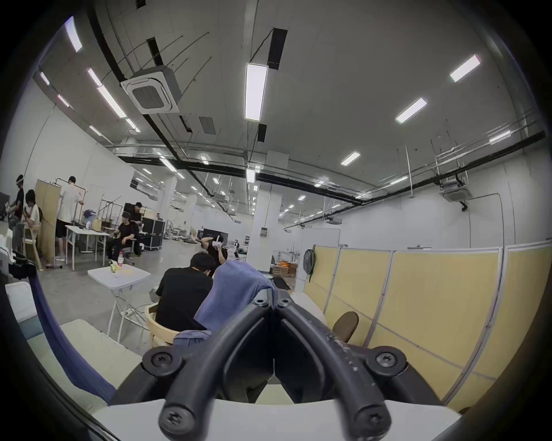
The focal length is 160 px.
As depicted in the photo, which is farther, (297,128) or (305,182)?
(305,182)

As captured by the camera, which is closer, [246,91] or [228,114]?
[246,91]

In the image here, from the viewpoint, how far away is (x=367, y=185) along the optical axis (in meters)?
7.408

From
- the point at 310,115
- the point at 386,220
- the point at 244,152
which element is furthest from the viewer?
the point at 386,220

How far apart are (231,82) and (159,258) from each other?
229.54 inches

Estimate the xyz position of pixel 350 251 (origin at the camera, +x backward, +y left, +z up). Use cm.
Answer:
(-186.8, -92.6, -37.9)

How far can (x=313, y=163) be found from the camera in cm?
707.9

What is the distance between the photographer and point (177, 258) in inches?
205.36

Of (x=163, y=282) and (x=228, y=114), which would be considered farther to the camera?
(x=228, y=114)

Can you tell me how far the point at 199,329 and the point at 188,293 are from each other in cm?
24.2

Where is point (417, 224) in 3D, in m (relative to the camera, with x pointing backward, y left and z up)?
(-5.690, -6.560, -0.138)

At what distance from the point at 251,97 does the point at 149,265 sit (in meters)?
4.744

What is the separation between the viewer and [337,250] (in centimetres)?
222.0

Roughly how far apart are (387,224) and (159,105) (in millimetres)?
8339

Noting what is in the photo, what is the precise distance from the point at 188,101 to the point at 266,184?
14.444ft

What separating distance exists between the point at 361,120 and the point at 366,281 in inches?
186.27

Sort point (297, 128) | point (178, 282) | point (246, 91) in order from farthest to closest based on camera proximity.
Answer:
point (297, 128) → point (246, 91) → point (178, 282)

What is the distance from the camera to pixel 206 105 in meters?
4.196

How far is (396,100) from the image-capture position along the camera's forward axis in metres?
2.719

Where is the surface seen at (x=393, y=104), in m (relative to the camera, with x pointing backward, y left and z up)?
(-2.865, -3.170, 3.161)

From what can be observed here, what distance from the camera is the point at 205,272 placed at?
3.704 feet

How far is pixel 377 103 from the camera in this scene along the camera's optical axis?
10.154 ft

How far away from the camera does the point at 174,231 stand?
6652 millimetres
